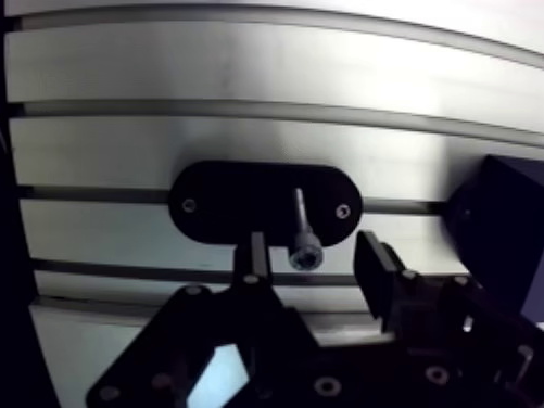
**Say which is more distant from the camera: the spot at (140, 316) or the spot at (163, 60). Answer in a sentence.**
In terms of distance to the camera, between the spot at (140, 316) and the spot at (163, 60) the larger belongs to the spot at (140, 316).

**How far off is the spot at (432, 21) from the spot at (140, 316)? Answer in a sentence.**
Measured in 3D, the distance from the spot at (140, 316) to the spot at (432, 21) is 24.3 centimetres.

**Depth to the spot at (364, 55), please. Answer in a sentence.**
The scene depth at the spot at (364, 55) is 20.3 centimetres.

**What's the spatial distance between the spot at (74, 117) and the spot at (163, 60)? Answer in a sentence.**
In the real scene, the spot at (74, 117) and the spot at (163, 60) are separated by 5.8 centimetres, point to point.

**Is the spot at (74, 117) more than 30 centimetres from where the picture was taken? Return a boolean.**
False

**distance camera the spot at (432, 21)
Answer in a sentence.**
The spot at (432, 21) appears at a camera distance of 19.7 centimetres.

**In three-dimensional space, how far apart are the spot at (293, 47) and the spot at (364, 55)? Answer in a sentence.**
A straight line from the spot at (293, 47) to the spot at (364, 55) would be 3.7 centimetres long.

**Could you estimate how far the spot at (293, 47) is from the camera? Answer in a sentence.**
From the look of it, the spot at (293, 47) is 19.9 centimetres from the camera.

